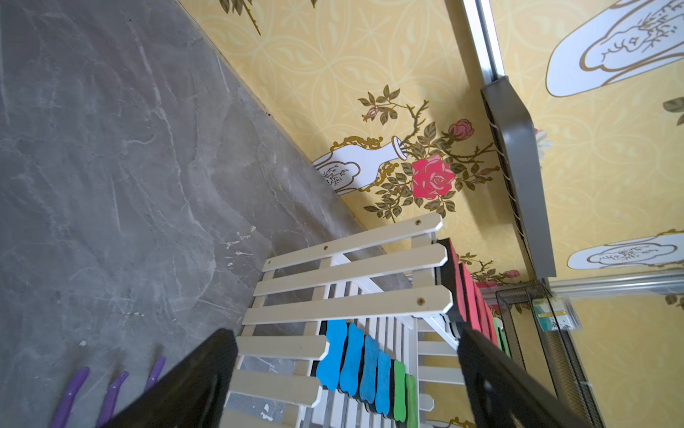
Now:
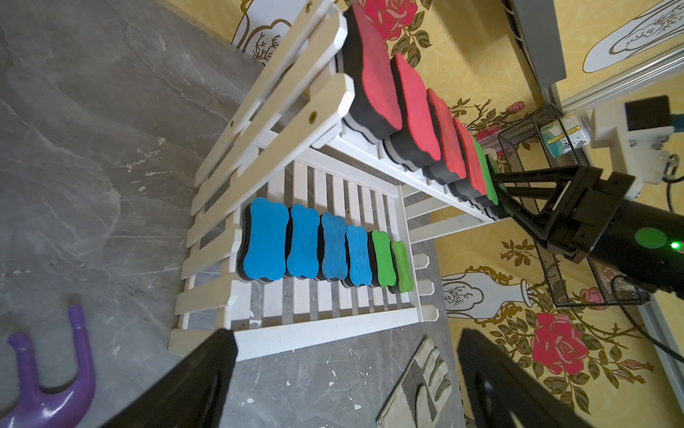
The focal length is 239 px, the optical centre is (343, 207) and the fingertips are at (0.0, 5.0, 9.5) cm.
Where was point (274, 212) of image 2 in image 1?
[339, 327]
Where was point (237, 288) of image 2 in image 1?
[319, 394]
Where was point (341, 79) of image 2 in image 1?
[445, 292]
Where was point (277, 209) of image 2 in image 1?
[341, 324]
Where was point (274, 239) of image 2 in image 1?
[335, 352]
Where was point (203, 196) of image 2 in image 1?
[273, 287]
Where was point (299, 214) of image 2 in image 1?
[353, 332]
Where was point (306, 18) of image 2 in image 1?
[415, 228]
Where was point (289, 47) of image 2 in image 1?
[395, 236]
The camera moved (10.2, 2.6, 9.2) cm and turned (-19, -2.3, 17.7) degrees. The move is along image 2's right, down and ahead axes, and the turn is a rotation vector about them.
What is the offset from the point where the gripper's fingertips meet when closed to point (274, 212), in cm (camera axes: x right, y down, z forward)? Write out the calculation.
In image 1: (339, 327)
Lens distortion: small
With the camera's turn undone = (339, 327) rotated by (19, 2.3, -17.7) degrees = (370, 235)
Shift in x = 370 − 274 = 96 px
Pixels from centre = 370 − 343 = 27 px
Depth = (focal length × move right − pixels from centre × move ahead) / shift = (239 × 10.2 − 27 × 9.2) / 96 = (2437.8 − 248.4) / 96 = 2189.4 / 96 = 22.8 cm
Right of the camera = (x − centre x) × depth / focal length = (274 − 343) × 22.8 / 239 = -6.6 cm
Down from the camera = (y − centre y) × depth / focal length = (212 − 207) × 22.8 / 239 = 0.5 cm
From the fingertips = (right, down, depth) − fingertips = (-6.6, 0.5, 22.8) − (0.0, 5.0, 9.5) = (-6.6, -4.5, 13.3) cm
Between the fingers? no
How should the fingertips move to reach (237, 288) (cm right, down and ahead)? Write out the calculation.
In image 1: (319, 394)
Lens distortion: small
With the camera's turn undone = (319, 394) rotated by (19, 2.3, -17.7) degrees = (369, 288)
Shift in x = 369 − 237 = 132 px
Pixels from centre = 369 − 343 = 26 px
Depth = (focal length × move right − pixels from centre × move ahead) / shift = (239 × 10.2 − 26 × 9.2) / 132 = (2437.8 − 239.2) / 132 = 2198.6 / 132 = 16.7 cm
Right of the camera ≈ -7.5 cm
Down from the camera ≈ 5.3 cm
From the fingertips = (right, down, depth) − fingertips = (-7.5, 5.3, 16.7) − (0.0, 5.0, 9.5) = (-7.5, 0.3, 7.2) cm
Between the fingers? no
